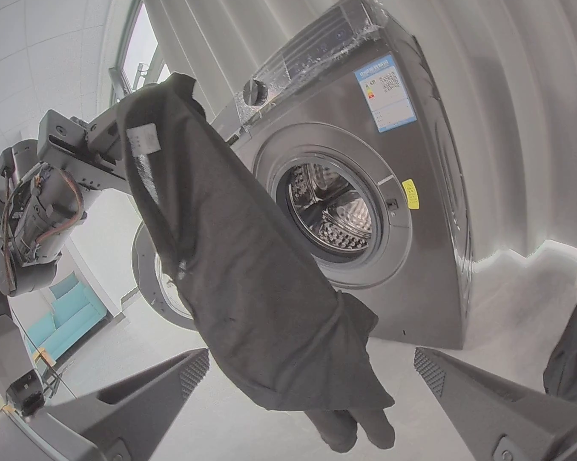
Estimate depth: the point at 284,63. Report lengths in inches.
It's roughly 14.6 inches from the lens.
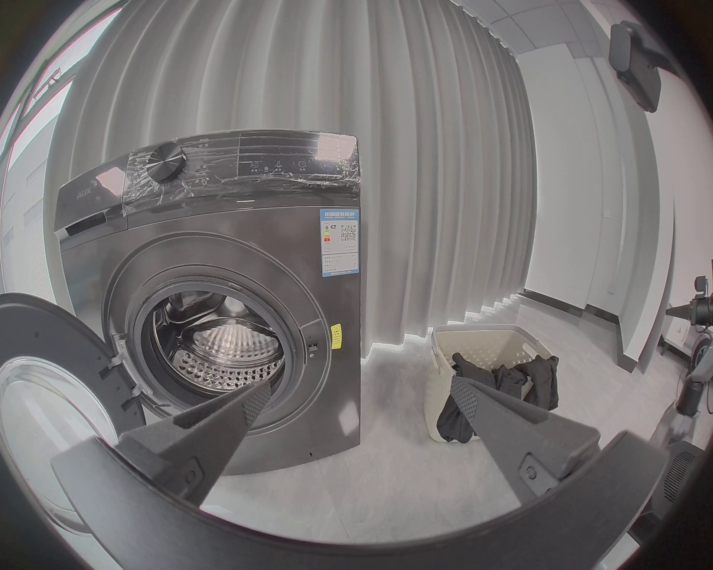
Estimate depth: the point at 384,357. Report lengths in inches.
It's roughly 39.2 inches from the lens.
